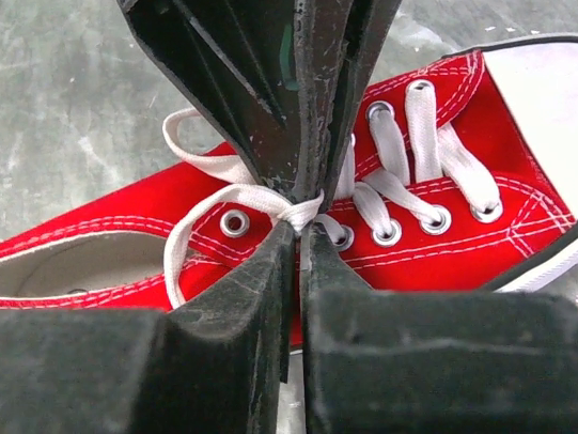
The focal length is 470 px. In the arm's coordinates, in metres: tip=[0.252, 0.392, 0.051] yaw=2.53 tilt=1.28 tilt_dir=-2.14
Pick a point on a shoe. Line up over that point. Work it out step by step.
Shoe: pixel (500, 161)
Spot straight below the gripper: (318, 262)
Error right in the picture ≈ 0.065 m
Error up in the picture ≈ 0.021 m
Picture right, in the arm's axes = (cos(yaw), sin(yaw)) = (cos(2.53), sin(2.53)) = (-0.819, 0.574)
Picture up, in the arm's axes = (-sin(yaw), cos(yaw)) = (-0.574, -0.819)
Move = error right × picture right + error up × picture up = 0.065 × (-0.819, 0.574) + 0.021 × (-0.574, -0.819) = (-0.065, 0.020) m
New position = tip + move = (0.252, 0.392) + (-0.065, 0.020) = (0.187, 0.412) m
Length of the move = √((-0.065)² + 0.020²) = 0.068 m
Lined up before moving (within 0.02 m)? 0.068 ≥ 0.02, so no
